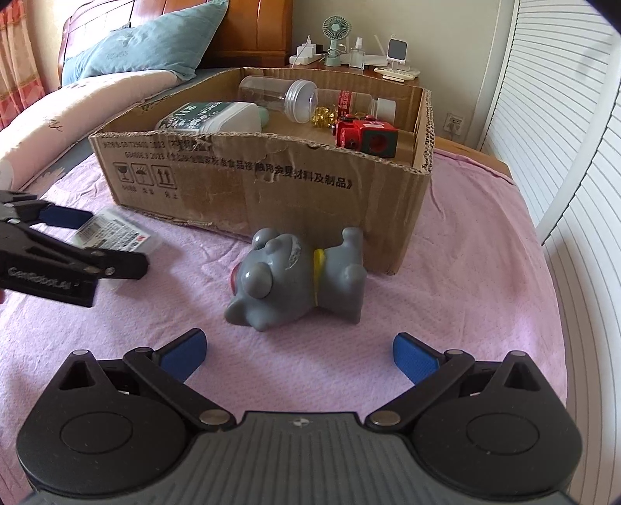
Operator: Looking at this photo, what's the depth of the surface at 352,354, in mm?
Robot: Its depth is about 149 mm.
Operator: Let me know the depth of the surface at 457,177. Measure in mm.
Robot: The camera is 270 mm from the surface at 457,177.
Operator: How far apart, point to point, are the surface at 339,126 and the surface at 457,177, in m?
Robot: Just about 0.141 m.
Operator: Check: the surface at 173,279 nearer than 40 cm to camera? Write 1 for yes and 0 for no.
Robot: 1
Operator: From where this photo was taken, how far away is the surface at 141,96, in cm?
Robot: Somewhere near 67.9 cm.
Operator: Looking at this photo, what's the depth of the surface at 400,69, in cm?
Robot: Roughly 80.5 cm from the viewpoint.
